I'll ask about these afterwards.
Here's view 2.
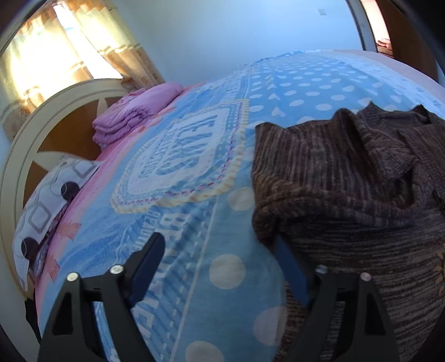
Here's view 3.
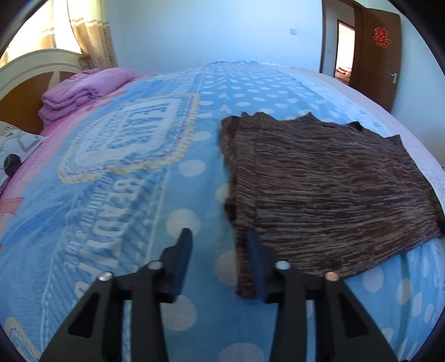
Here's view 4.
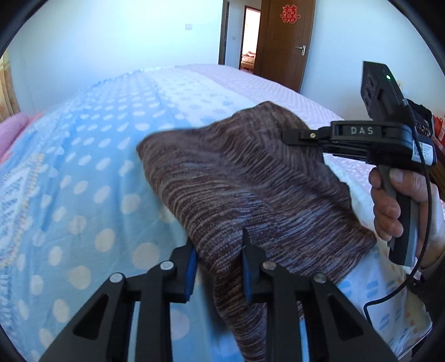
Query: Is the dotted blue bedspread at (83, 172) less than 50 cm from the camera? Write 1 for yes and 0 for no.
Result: 1
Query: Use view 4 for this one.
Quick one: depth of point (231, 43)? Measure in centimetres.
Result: 287.0 cm.
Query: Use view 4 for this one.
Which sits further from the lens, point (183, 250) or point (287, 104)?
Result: It's point (287, 104).
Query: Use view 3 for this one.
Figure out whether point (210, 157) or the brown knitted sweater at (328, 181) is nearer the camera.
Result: It's the brown knitted sweater at (328, 181).
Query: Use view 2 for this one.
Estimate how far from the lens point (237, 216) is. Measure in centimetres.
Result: Approximately 15.0 cm.
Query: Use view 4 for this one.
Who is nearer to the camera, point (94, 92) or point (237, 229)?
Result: point (237, 229)
